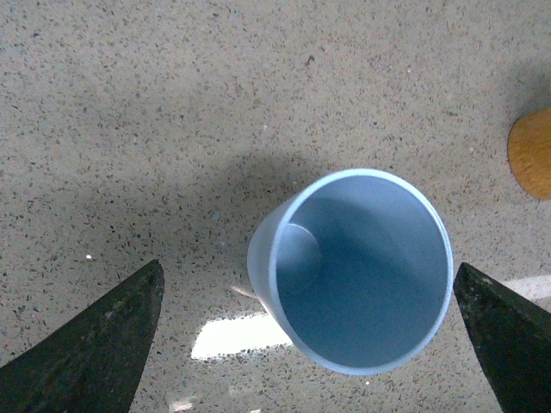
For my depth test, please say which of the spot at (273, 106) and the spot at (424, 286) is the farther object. I think the spot at (273, 106).
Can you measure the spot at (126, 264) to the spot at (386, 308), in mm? roughly 148 millimeters
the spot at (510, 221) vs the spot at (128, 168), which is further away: The spot at (510, 221) is the more distant one.
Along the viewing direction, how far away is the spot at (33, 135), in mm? The depth is 197 millimeters.
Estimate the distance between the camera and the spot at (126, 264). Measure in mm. The spot at (126, 264) sits about 203 millimeters away.
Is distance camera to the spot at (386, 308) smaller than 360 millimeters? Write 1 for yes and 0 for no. 1
